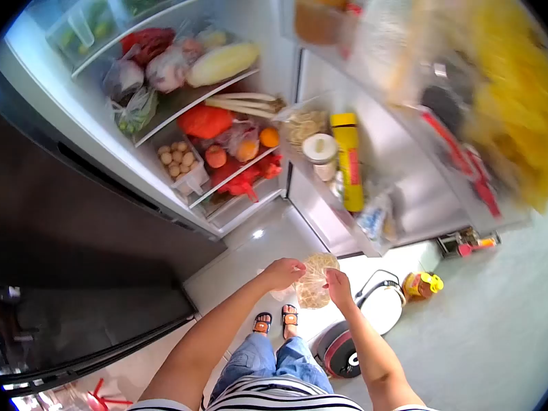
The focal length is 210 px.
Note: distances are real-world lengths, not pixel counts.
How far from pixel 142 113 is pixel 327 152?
47.6 cm

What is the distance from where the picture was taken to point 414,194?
381mm

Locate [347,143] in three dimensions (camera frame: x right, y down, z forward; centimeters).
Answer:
(15.9, -13.5, 42.7)

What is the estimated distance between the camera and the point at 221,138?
2.553ft

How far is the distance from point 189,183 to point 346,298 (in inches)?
22.98

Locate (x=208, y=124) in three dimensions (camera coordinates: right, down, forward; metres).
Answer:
(-0.233, -0.289, 0.690)

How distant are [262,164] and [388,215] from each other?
622 mm

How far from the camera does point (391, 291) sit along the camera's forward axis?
1.127 meters

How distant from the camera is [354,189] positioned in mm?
444

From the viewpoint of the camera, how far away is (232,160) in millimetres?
894

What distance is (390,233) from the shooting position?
44.6 cm

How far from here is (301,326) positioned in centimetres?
204.4

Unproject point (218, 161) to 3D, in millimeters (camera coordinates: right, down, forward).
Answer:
(-206, -166, 765)

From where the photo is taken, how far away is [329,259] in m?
0.633

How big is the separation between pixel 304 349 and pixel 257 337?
204 millimetres

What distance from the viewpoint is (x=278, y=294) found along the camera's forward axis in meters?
0.680
